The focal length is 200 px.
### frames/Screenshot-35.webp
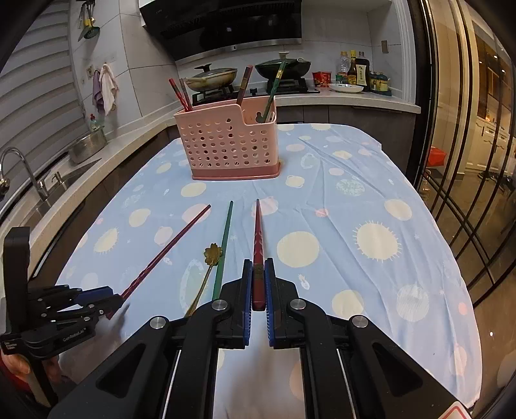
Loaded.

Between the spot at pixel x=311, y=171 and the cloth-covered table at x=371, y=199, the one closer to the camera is the cloth-covered table at x=371, y=199.
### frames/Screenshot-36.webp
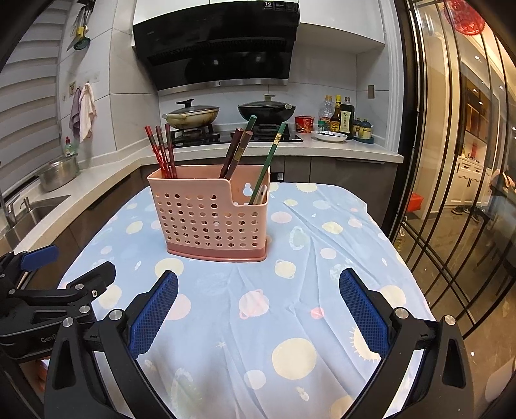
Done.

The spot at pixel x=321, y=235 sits 38.6 cm from the camera.
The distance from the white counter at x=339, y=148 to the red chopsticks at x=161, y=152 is 76.6 cm.
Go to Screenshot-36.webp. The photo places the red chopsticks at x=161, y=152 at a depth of 30.4 cm.
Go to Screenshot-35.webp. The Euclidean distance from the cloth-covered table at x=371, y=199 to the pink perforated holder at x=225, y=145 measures 26.4 cm.
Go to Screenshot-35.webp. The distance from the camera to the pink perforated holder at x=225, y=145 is 33.8 cm.
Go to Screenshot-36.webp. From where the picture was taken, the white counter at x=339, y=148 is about 82.1 cm away.
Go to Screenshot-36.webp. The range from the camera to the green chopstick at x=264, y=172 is 30.0 cm.
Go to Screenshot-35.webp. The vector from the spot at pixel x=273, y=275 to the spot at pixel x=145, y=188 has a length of 42.9 cm.
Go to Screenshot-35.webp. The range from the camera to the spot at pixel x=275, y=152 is 34.8 cm.
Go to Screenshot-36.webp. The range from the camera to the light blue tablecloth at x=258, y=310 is 24.8 cm.
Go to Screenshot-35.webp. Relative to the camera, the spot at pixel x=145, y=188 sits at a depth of 41.7 cm.
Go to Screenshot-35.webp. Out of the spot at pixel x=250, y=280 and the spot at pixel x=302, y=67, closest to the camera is the spot at pixel x=250, y=280.
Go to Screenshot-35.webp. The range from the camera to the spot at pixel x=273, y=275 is 10.6 cm.
